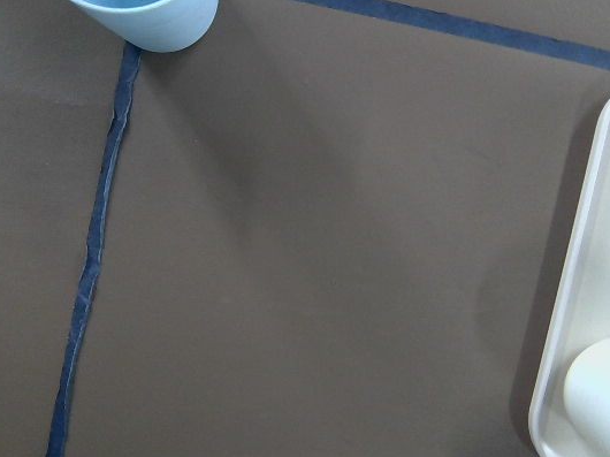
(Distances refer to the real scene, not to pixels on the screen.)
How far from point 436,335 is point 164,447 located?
0.16m

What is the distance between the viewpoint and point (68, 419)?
275 mm

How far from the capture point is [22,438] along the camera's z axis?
0.895 ft

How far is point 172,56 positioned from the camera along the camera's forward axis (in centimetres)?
27.7

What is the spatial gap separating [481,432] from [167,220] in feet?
0.67

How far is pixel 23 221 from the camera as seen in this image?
0.27 meters

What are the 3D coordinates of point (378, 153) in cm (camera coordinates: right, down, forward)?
(3.8, -3.9, 28.6)

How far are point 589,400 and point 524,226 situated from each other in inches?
3.62

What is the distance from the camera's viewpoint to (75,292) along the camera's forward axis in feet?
0.90

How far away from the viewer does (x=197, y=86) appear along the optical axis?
27.8cm

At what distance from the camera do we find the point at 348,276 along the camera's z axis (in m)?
0.29

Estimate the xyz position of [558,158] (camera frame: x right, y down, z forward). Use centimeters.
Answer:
(13.5, -3.7, 29.3)

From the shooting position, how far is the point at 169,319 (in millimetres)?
278

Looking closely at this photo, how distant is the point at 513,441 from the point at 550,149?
159 mm

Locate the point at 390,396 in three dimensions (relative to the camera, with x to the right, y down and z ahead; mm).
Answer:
(46, 90, 288)

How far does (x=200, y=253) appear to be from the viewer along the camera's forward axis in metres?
0.28

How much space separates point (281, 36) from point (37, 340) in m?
0.20

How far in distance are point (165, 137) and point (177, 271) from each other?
0.07 m
